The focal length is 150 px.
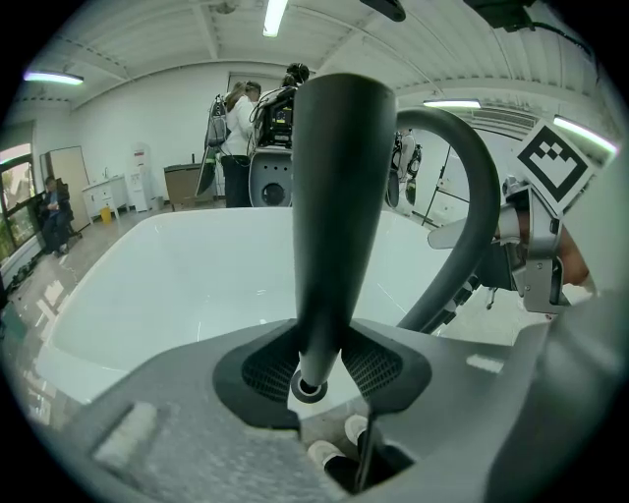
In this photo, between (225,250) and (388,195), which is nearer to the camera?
(225,250)

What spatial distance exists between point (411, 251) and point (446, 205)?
11.018 ft

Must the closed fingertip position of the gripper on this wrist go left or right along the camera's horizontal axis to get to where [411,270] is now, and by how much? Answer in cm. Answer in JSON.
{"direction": "right", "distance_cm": 53.2}

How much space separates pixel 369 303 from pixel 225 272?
2.590ft

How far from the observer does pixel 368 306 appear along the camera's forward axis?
0.79 meters

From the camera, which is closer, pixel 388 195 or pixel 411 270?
pixel 411 270

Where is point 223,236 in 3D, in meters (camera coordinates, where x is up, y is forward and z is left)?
(0.052, 0.606, 0.424)

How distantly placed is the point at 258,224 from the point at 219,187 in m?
2.62

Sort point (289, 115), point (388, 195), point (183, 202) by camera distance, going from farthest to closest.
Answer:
point (183, 202)
point (388, 195)
point (289, 115)

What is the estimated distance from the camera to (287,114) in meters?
0.71

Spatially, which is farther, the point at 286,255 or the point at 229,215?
the point at 286,255

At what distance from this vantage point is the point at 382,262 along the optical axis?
944 mm

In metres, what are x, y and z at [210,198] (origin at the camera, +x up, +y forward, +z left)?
(0.853, 2.199, 1.860)

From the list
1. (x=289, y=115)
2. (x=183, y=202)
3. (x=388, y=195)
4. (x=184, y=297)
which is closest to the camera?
(x=184, y=297)

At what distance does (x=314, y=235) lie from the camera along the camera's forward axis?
0.06 meters

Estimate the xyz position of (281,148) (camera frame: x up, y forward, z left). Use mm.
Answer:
(615, 809, 222)

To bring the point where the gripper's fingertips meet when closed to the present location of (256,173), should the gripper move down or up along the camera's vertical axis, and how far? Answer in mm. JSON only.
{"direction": "up", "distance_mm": 536}

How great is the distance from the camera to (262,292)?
0.75 meters

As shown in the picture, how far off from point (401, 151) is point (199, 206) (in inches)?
122.89

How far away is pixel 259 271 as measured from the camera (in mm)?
722

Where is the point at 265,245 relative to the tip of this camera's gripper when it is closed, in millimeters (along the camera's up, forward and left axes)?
(66, 589, 258)

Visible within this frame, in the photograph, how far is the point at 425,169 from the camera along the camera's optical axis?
328.8cm

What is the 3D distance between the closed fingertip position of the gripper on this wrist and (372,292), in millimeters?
872

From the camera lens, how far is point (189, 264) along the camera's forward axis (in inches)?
22.21

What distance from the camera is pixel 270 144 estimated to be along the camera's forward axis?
2.698ft

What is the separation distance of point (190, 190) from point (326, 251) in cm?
284.8

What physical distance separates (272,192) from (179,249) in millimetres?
672
